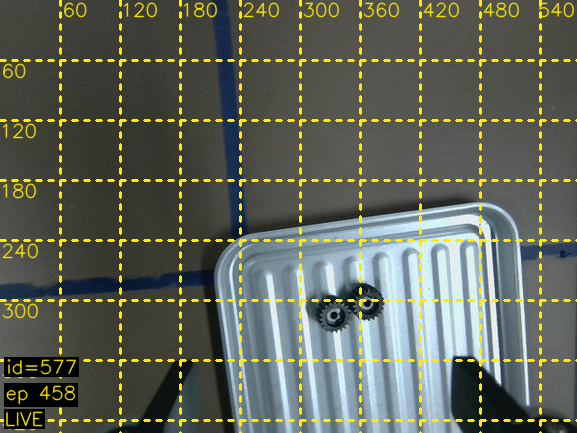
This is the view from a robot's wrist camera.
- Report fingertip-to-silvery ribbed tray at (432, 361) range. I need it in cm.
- 16.2 centimeters.
